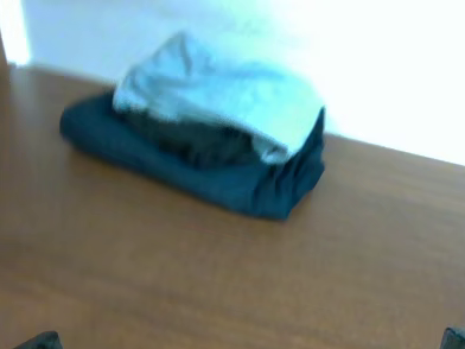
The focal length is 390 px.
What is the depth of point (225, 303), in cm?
29.5
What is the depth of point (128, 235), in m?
0.342
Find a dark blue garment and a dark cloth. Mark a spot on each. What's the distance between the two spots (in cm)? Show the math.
Dark blue garment: pixel (258, 189), depth ~ 38.2 cm
Dark cloth: pixel (210, 146), depth ~ 39.0 cm
Offset across the image ~ 6.5 cm
Depth offset = 39.0 - 38.2 = 0.8 cm
Straight-line distance = sqrt(offset across the image**2 + depth offset**2) = sqrt(6.5**2 + 0.8**2) = 6.5 cm
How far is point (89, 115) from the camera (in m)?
0.423
